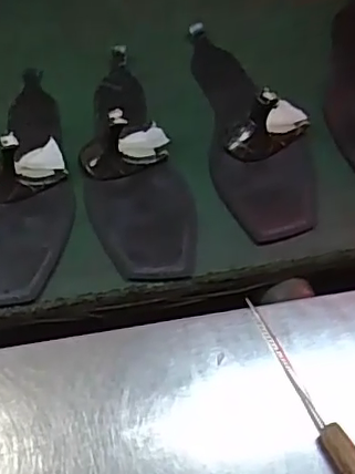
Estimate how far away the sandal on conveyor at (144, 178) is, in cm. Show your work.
Edge pixels: (102, 78), (184, 278)
Physical span ≈ 18.4 cm
Span in the image = √((184 − 102)² + (278 − 78)²) = 216 px
Focal length ≈ 630 px
Distance = focal length × physical span ÷ span in the image = 630 × 18.4 ÷ 216 = 53.7 cm
